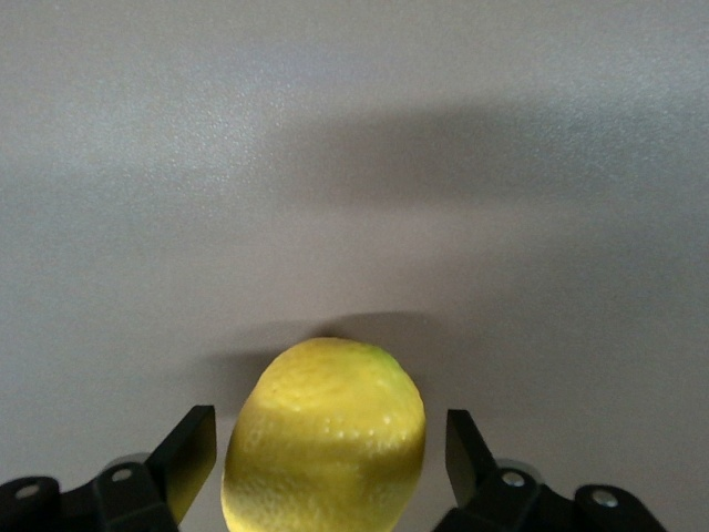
measured depth of point [656, 43]: 13.7 cm
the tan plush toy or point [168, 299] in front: Not visible
